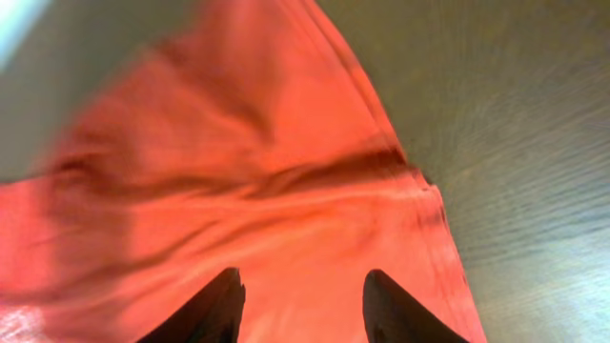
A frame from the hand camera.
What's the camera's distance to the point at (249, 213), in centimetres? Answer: 27.2
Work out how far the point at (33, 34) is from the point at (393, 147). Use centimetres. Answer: 41.6
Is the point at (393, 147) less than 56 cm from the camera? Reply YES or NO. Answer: YES.
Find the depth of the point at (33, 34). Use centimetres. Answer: 35.0
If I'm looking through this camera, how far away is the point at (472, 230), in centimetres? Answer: 21.0
